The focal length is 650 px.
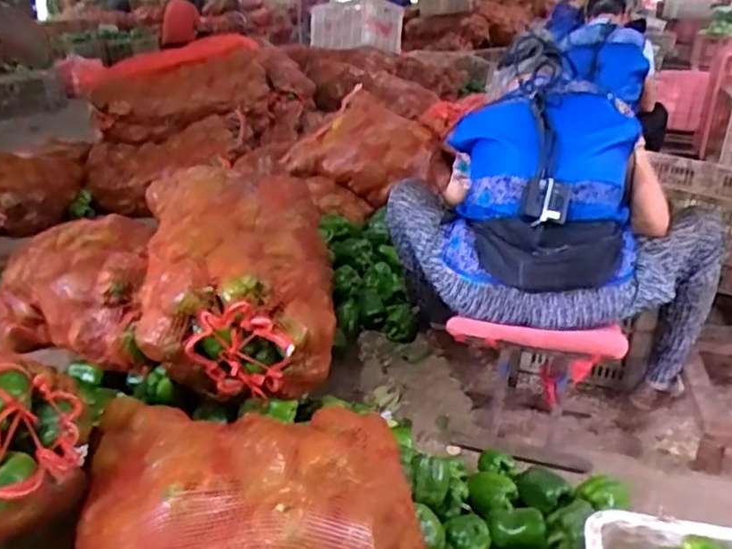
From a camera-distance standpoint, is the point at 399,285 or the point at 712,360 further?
the point at 399,285

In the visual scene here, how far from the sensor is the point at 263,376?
1408 mm

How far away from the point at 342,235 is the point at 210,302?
1169mm

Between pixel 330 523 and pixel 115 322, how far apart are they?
143.6 centimetres

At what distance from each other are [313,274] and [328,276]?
97 mm

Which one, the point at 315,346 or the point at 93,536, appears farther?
the point at 315,346

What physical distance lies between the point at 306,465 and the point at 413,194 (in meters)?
0.889

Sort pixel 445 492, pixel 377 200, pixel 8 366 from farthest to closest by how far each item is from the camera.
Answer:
pixel 377 200, pixel 445 492, pixel 8 366

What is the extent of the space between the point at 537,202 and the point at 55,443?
974 millimetres

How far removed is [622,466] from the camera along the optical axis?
1466 millimetres

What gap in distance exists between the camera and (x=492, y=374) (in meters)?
1.747

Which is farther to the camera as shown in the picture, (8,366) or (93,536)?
(8,366)

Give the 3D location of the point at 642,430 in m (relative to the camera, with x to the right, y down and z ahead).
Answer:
(0.674, 0.380, 1.609)

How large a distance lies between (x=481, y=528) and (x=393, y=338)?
0.914 m

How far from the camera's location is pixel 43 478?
1024mm

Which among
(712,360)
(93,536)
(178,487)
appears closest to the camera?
(178,487)

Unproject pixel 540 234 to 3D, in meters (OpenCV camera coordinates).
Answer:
(0.362, -0.082, 1.367)

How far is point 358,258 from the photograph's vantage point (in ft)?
7.607

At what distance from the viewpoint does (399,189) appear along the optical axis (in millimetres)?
1716

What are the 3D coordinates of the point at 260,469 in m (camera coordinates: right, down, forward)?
(-0.144, 0.267, 0.893)

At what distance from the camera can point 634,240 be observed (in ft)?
4.936

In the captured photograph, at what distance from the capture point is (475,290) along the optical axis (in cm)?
133.3

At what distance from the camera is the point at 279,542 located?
0.755m
